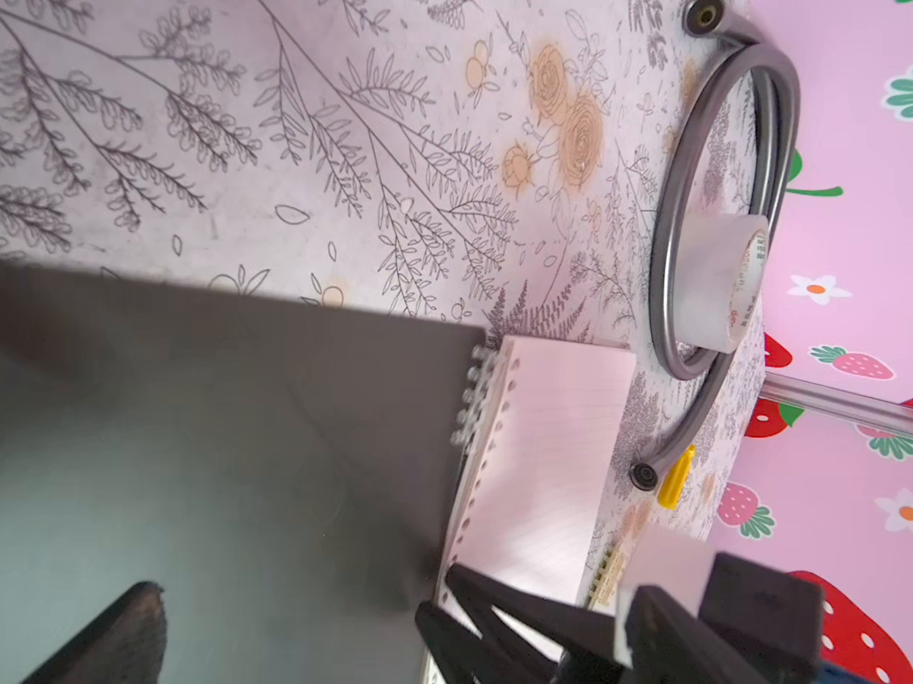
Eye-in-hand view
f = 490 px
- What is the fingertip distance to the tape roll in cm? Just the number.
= 34.6
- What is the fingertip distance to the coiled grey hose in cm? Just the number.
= 31.5
